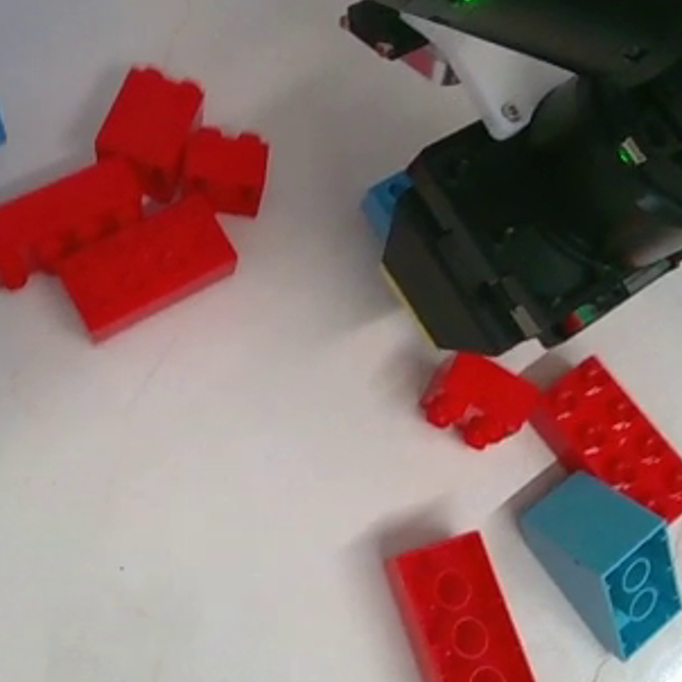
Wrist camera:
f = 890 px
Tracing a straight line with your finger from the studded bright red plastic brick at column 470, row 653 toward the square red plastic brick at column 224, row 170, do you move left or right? left
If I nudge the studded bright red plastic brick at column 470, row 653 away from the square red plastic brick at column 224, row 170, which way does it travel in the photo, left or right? right
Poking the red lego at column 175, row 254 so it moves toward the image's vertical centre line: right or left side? left
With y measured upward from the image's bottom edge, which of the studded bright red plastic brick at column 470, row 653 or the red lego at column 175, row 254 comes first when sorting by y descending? the red lego
